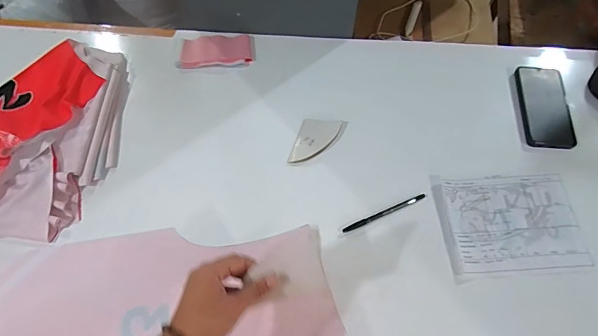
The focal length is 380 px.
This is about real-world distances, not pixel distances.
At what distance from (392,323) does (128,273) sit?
39.8 cm

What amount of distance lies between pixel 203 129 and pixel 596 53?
755 millimetres

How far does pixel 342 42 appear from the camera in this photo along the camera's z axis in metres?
0.759

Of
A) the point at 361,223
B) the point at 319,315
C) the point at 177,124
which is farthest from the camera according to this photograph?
the point at 177,124

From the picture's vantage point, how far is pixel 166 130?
675 millimetres

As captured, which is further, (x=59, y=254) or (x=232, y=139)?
(x=232, y=139)

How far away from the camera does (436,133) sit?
2.357 feet

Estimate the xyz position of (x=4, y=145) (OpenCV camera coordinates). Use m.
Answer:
(-0.471, -0.036, 0.611)

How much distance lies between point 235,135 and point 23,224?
1.166 feet

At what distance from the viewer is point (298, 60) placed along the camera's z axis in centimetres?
74.1

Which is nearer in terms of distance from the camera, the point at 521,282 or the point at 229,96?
the point at 521,282

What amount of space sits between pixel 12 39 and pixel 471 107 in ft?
2.948

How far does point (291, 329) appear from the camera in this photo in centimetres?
52.6

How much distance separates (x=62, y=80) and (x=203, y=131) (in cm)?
27.8

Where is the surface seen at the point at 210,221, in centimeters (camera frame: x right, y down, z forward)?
(-15.0, 9.2, 65.0)

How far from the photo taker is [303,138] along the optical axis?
0.672 m

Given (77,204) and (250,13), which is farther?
(250,13)

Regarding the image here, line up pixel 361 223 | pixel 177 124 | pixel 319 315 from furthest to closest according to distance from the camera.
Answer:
pixel 177 124
pixel 361 223
pixel 319 315

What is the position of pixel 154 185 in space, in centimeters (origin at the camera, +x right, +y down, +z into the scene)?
(-24.3, 3.0, 64.2)

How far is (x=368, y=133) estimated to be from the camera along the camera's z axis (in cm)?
73.5

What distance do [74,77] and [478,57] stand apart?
0.764 m

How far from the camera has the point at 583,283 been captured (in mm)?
552

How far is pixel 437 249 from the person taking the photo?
1.895 feet
